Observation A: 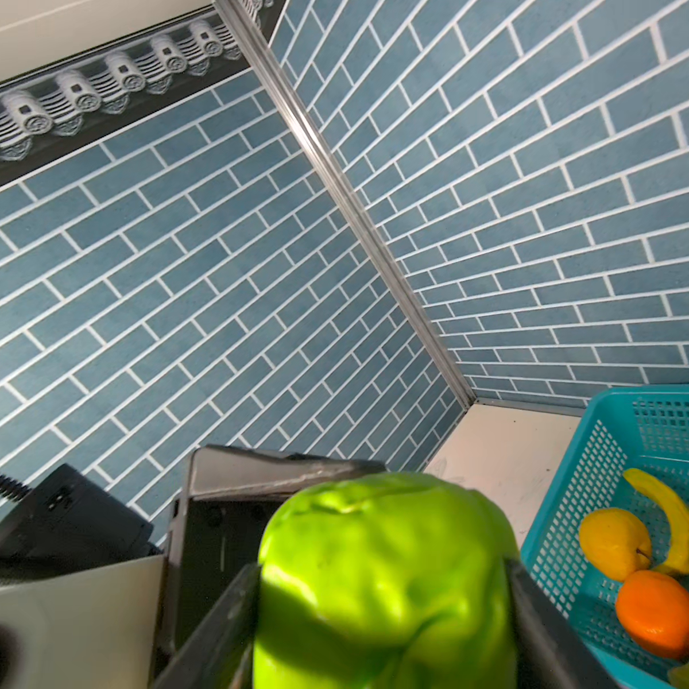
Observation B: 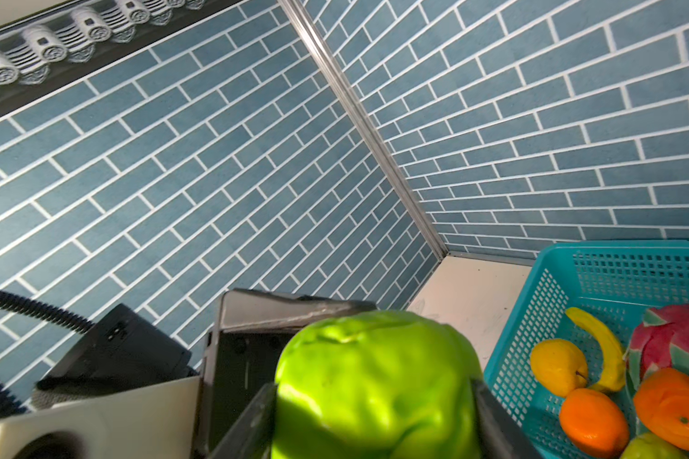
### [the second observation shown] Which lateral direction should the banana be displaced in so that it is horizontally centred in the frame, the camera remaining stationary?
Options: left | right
left

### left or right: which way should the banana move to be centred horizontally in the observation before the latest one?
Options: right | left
left

